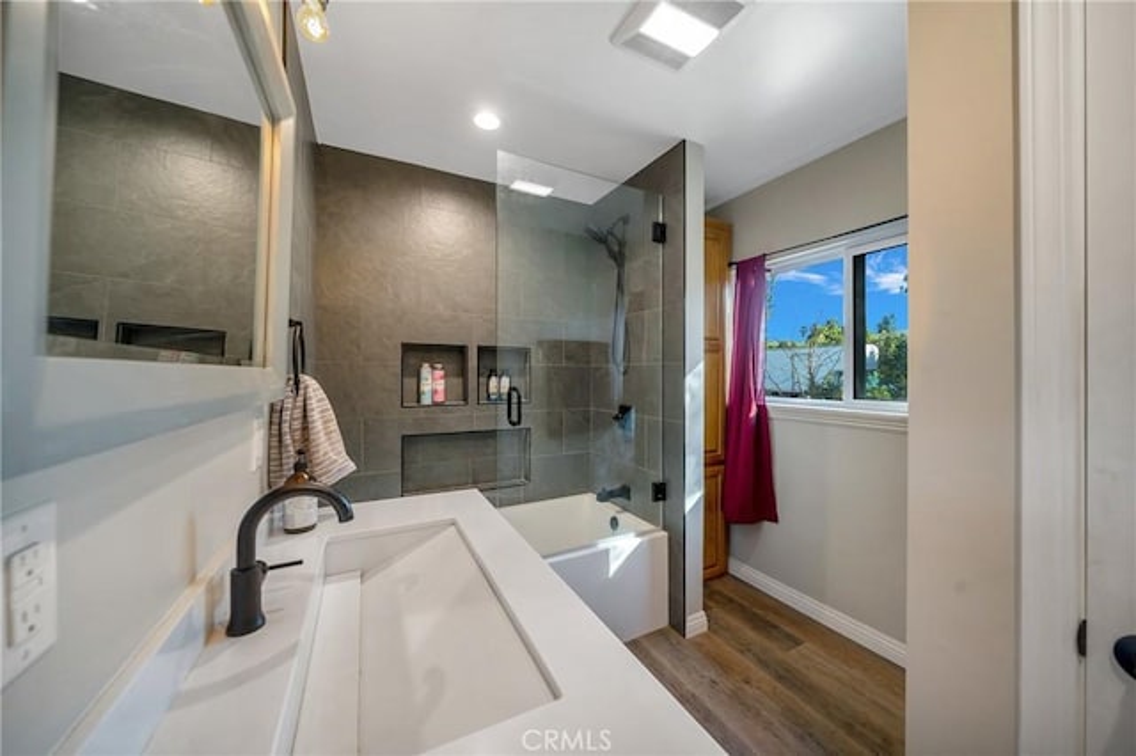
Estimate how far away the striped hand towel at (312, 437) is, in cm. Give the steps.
Endpoints: (314, 377), (315, 480)
Actual span ~ 31.8 cm
Span in the image = sqrt((315 - 314)**2 + (480 - 377)**2) = 103 px
Focal length ~ 390 px
Distance from the camera = focal length * actual span / span in the image = 390 * 31.8 / 103 = 120.4 cm
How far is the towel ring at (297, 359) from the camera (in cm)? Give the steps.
Endpoints: (294, 319), (299, 390)
Actual span ~ 23.8 cm
Span in the image = sqrt((299 - 294)**2 + (390 - 319)**2) = 71 px
Distance from the camera = focal length * actual span / span in the image = 390 * 23.8 / 71 = 130.7 cm
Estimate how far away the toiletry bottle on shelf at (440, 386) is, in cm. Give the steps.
Endpoints: (439, 363), (439, 404)
Actual span ~ 26.0 cm
Span in the image = 404 - 363 = 41 px
Distance from the camera = focal length * actual span / span in the image = 390 * 26.0 / 41 = 247.3 cm
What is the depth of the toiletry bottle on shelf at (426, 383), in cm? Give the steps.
Endpoints: (425, 362), (425, 405)
Actual span ~ 26.8 cm
Span in the image = 405 - 362 = 43 px
Distance from the camera = focal length * actual span / span in the image = 390 * 26.8 / 43 = 243.1 cm
